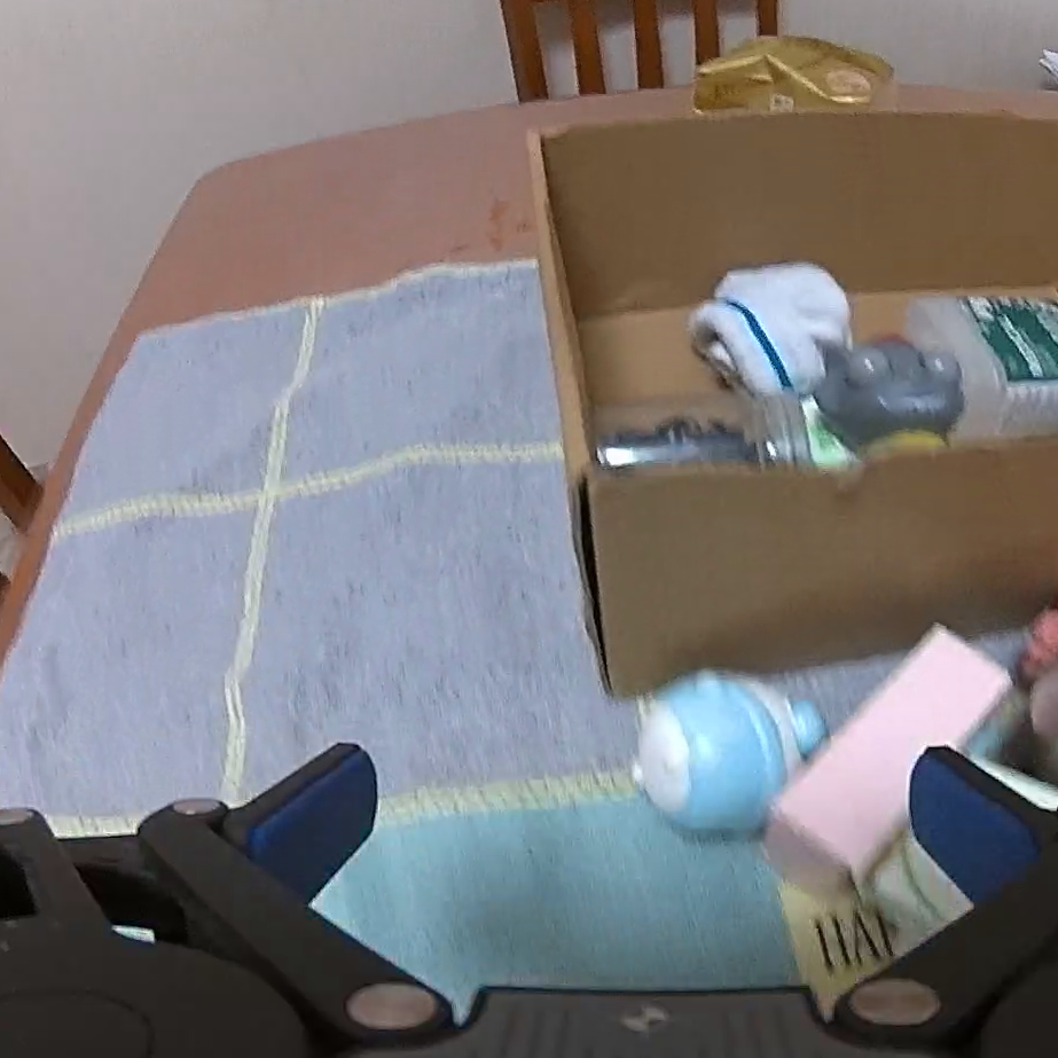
Would the blue-and-white round toy located at (x=720, y=742) go between two walls 7cm apart?
Yes.
